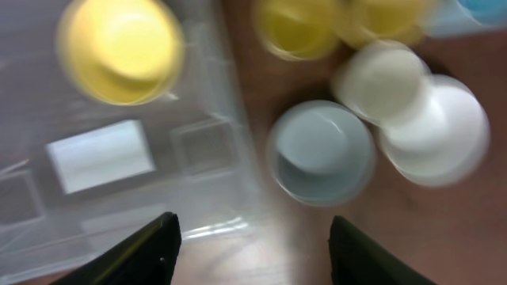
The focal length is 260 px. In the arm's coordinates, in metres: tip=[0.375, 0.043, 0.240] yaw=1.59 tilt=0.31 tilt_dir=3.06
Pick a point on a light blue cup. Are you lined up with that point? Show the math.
Light blue cup: pixel (321, 147)
Going straight down, the gripper lands at: (246, 144)
Error right in the image: about 0.102 m
Error up in the image: about -0.005 m
Image right, in the arm's axes = (cos(yaw), sin(yaw)) = (cos(1.59), sin(1.59)) = (-0.019, 1.000)
Image up, in the arm's axes = (-sin(yaw), cos(yaw)) = (-1.000, -0.019)
Move = error right * image right + error up * image up = 0.102 * (-0.019, 1.000) + (-0.005) * (-1.000, -0.019) = (0.003, 0.102) m
Target = tip + move = (0.375, 0.043) + (0.003, 0.102) = (0.378, 0.145) m
Distance to move = sqrt(0.003^2 + 0.102^2) = 0.102 m
Lined up (within 0.02 m)? 0.102 >= 0.02, so no
